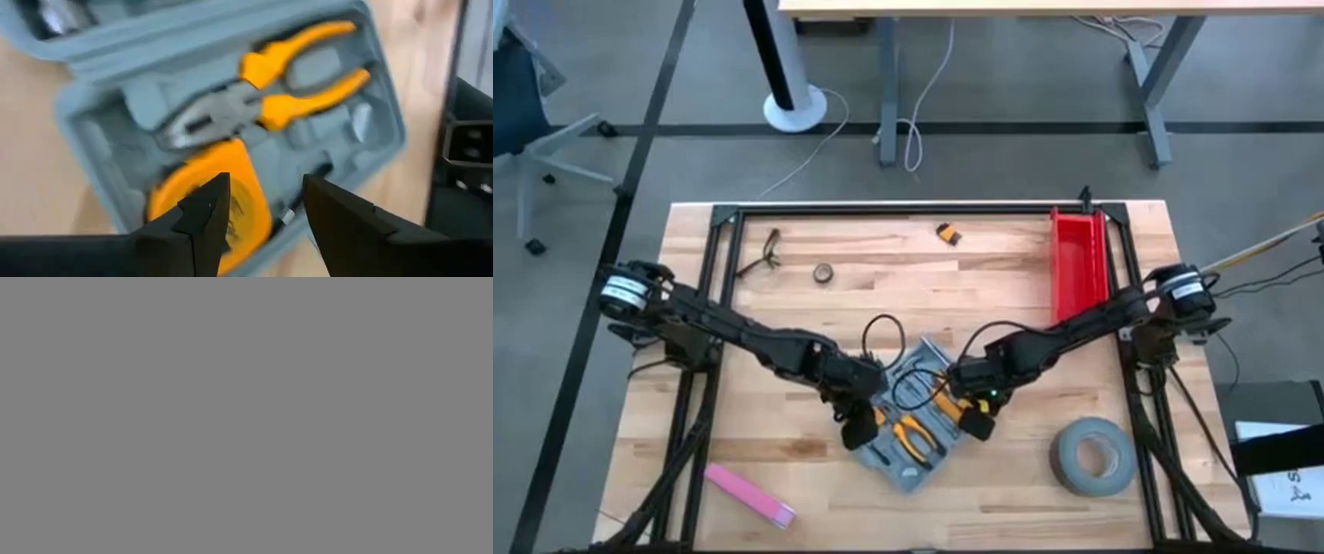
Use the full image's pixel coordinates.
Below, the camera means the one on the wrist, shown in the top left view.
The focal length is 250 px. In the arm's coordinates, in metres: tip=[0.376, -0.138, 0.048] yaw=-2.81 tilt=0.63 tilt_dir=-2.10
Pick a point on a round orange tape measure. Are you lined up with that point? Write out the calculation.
Round orange tape measure: pixel (247, 201)
Going straight down, the gripper lands at: (240, 178)
Offset right in the picture ≈ 0.005 m
Offset up in the picture ≈ -0.013 m
Picture right, in the arm's axes = (cos(yaw), sin(yaw)) = (cos(-2.81), sin(-2.81)) = (-0.946, -0.326)
Picture up, in the arm's axes = (-sin(yaw), cos(yaw)) = (0.326, -0.946)
Move = offset right * picture right + offset up * picture up = 0.005 * (-0.946, -0.326) + (-0.013) * (0.326, -0.946) = (-0.009, 0.011) m
Goal = tip + move = (0.376, -0.138) + (-0.009, 0.011) = (0.367, -0.127) m
Length of the move = sqrt((-0.009)^2 + 0.011^2) = 0.014 m
Lined up (within 0.02 m)? 0.014 < 0.02, so yes
